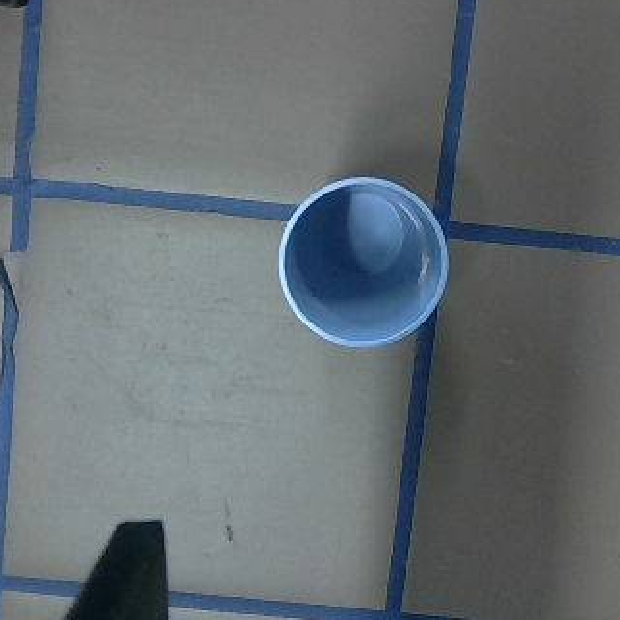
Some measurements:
With the gripper as reference, the cup at <362, 247> sits to the left.
The remaining forward travel before the fingers are even with the cup at <362, 247> is 36cm.
